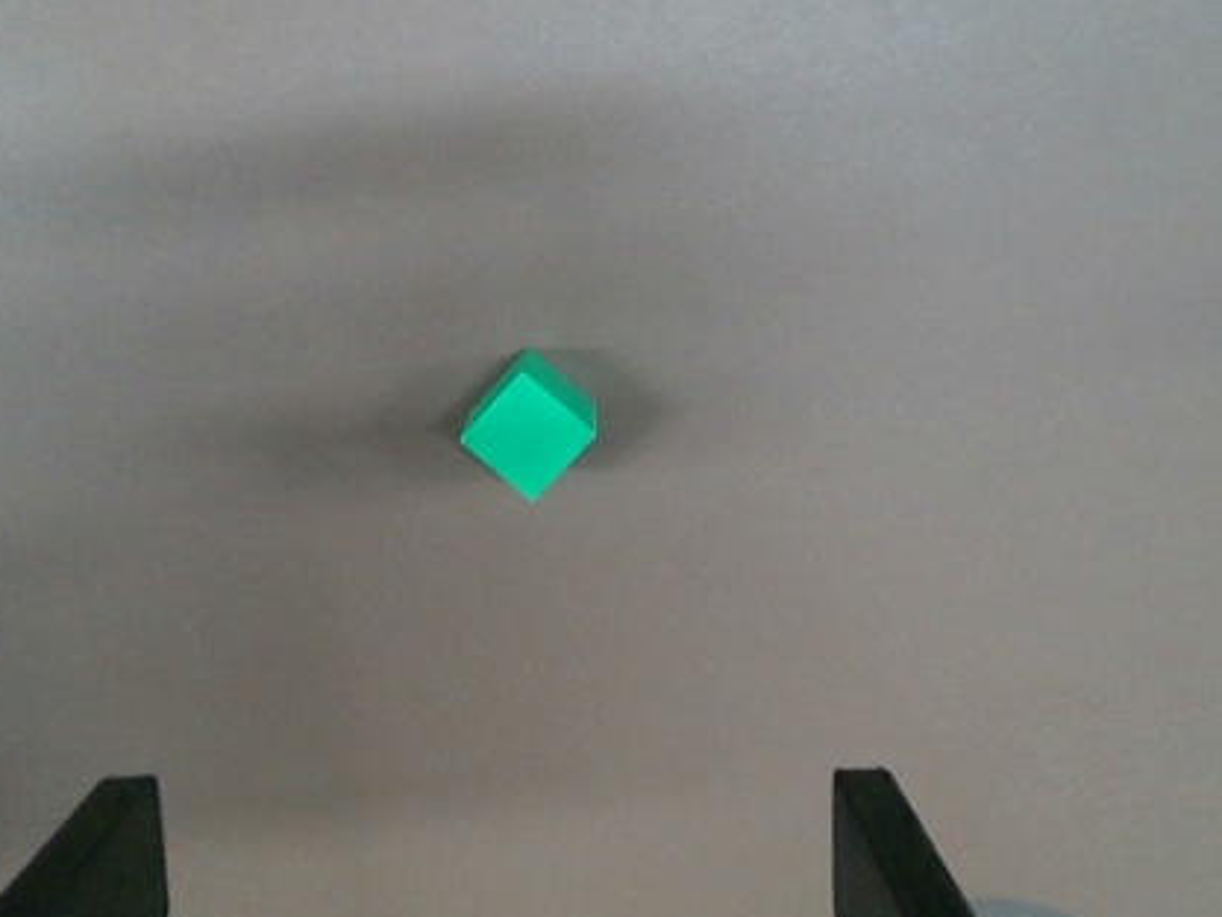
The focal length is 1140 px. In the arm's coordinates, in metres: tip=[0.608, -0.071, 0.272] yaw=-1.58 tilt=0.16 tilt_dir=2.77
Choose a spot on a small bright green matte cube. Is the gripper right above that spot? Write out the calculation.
Small bright green matte cube: pixel (530, 424)
Spot straight below the gripper: (577, 349)
Offset right in the picture ≈ -0.016 m
Offset up in the picture ≈ -0.020 m
Picture right, in the arm's axes = (cos(yaw), sin(yaw)) = (cos(-1.58), sin(-1.58)) = (-0.009, -1.000)
Picture up, in the arm's axes = (-sin(yaw), cos(yaw)) = (1.000, -0.009)
Move = offset right · picture right + offset up · picture up = -0.016 · (-0.009, -1.000) + (-0.020) · (1.000, -0.009) = (-0.020, 0.016) m
Target = tip + move = (0.608, -0.071) + (-0.020, 0.016) = (0.588, -0.055) m
Distance to move = √((-0.020)² + 0.016²) = 0.026 m
Lined up (within 0.02 m)? 0.026 ≥ 0.02, so no
